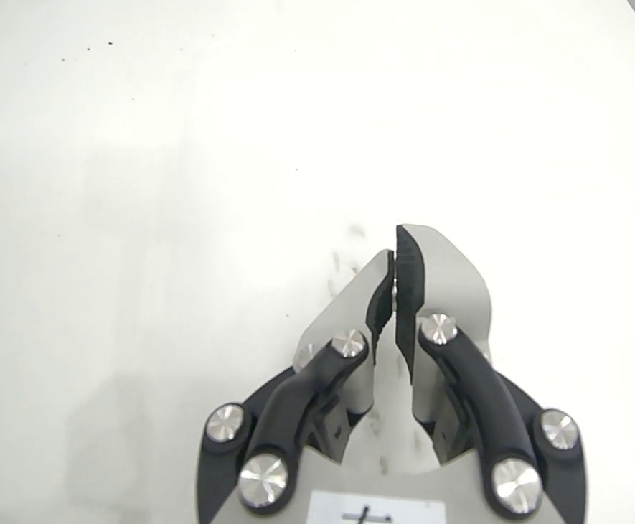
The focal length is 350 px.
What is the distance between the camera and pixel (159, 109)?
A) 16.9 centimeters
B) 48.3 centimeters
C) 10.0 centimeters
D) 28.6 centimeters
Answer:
A
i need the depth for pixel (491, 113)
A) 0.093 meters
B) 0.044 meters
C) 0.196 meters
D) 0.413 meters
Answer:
C
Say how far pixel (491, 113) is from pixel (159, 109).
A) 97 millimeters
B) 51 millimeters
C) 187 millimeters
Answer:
C
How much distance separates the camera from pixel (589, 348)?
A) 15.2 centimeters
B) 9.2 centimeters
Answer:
A
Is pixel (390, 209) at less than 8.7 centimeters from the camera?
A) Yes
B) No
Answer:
B
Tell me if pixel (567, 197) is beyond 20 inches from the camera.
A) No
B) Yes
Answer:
A
